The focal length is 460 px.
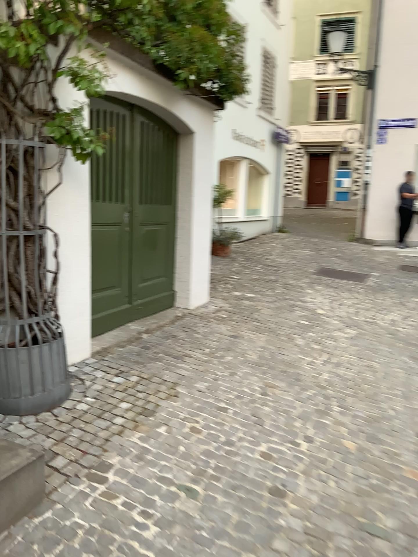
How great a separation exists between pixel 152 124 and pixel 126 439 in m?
2.87

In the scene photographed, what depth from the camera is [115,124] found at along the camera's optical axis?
3734 mm

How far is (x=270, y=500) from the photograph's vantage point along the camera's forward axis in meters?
2.10

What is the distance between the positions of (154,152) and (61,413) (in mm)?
2597

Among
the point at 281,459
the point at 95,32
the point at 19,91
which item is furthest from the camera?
the point at 95,32

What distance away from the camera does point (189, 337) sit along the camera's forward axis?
13.4ft

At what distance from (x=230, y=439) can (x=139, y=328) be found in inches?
70.9

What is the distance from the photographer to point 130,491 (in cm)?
206

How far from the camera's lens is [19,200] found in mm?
2582

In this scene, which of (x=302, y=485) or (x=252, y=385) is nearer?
(x=302, y=485)

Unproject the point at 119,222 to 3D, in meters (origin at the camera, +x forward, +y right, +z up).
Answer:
(3.95, -0.77, 0.47)

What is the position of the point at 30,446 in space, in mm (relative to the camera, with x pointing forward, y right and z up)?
(2072, -801, -756)

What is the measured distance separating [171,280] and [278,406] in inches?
87.7

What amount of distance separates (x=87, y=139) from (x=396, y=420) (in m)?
2.58

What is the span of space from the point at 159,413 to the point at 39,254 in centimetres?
116

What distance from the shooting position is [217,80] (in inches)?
170

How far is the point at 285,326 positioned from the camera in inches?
184

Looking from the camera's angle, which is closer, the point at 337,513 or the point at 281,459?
the point at 337,513

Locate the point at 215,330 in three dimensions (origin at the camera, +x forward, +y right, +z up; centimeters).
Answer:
(433, 5, -50)

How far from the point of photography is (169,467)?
7.37 ft

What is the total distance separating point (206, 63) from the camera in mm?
3814

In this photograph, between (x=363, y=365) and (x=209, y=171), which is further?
(x=209, y=171)

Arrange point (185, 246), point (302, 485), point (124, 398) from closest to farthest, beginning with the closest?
point (302, 485)
point (124, 398)
point (185, 246)
